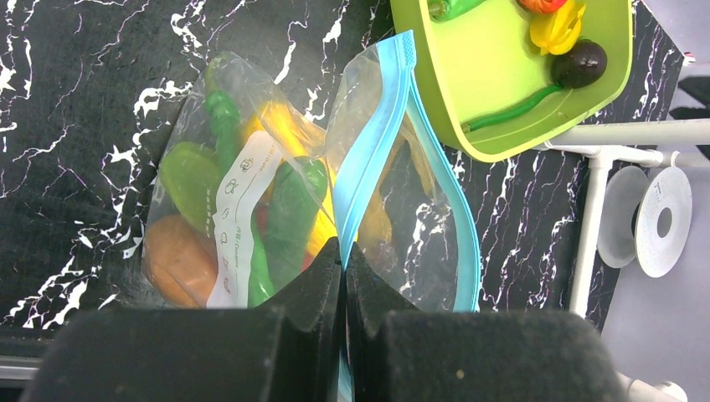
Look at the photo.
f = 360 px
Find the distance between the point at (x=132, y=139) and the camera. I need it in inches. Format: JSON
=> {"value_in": 12.0}
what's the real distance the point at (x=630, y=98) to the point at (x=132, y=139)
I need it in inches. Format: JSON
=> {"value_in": 31.5}
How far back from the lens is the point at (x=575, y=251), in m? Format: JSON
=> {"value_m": 0.633}
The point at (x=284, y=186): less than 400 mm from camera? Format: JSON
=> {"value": true}
